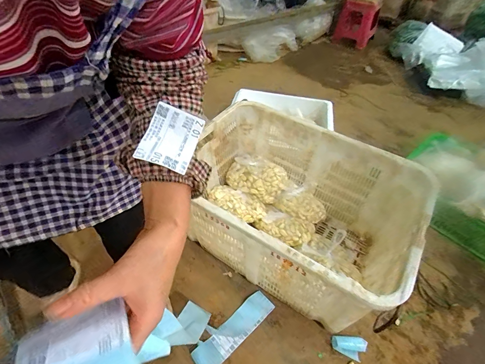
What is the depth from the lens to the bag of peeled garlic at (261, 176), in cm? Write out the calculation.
Edge pixels: (231, 163), (284, 190)
True span across the view ≈ 23.6 cm
Span in the image = √((284 - 231)² + (190 - 163)²) = 59 px
Focal length ≈ 280 px
Distance = focal length × true span / span in the image = 280 × 23.6 / 59 = 112.0 cm
